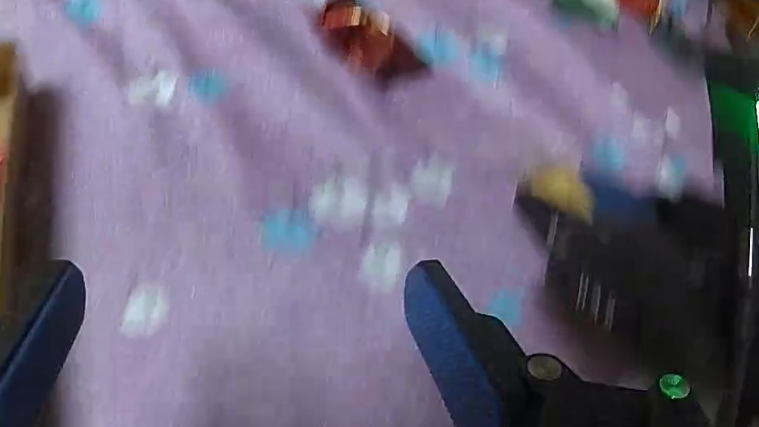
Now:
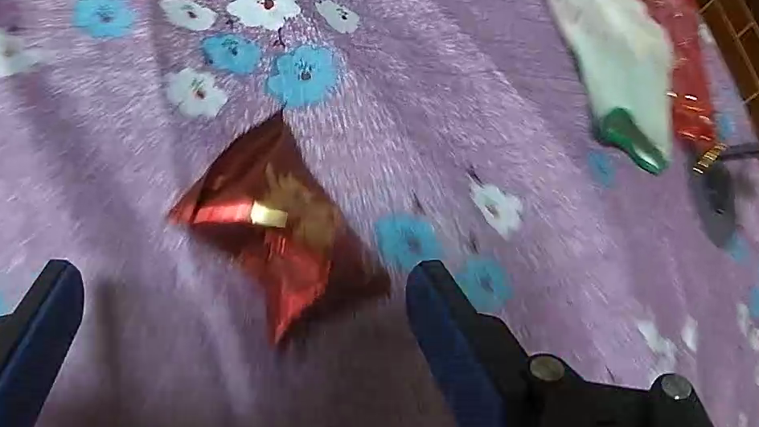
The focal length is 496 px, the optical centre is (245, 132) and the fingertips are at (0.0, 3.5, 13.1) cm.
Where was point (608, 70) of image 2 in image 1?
out of view
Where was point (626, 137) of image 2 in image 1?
[575, 4]
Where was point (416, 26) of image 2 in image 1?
out of view
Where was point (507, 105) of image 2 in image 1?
out of view
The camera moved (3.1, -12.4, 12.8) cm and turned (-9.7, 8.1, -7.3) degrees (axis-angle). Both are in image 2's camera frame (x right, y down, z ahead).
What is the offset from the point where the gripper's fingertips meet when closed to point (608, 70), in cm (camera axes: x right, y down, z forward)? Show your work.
In image 1: out of view, so can't triangulate
Depth ≈ 20.3 cm
Right of the camera ≈ 18.6 cm
Down from the camera ≈ -3.2 cm
From the fingertips = (right, down, depth) - fingertips = (18.6, -3.2, 20.3) - (0.0, 3.5, 13.1) = (18.6, -6.7, 7.2) cm
Would closing now pinch that exact spot? no
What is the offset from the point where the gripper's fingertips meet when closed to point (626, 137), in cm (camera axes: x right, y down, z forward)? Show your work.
In image 1: (575, 4)
Lens distortion: too large to triangulate
Depth ≈ 19.9 cm
Right of the camera ≈ 19.6 cm
Down from the camera ≈ 0.3 cm
From the fingertips = (right, down, depth) - fingertips = (19.6, 0.3, 19.9) - (0.0, 3.5, 13.1) = (19.6, -3.2, 6.8) cm
Would closing now pinch that exact spot? no
